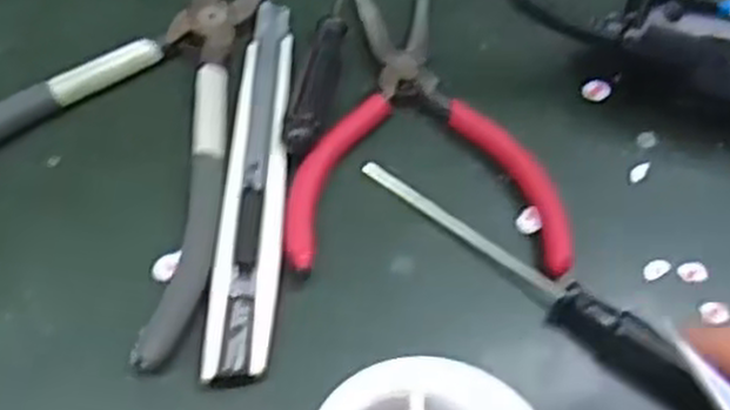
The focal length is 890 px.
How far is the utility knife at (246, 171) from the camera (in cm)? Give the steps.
Edges: (280, 6), (232, 379)
True span across the line of sight ≈ 12.5 cm
Span in the image = √((280 - 232)² + (379 - 6)²) = 376 px
Distance = focal length · true span / span in the image = 890 · 12.5 / 376 = 29.6 cm
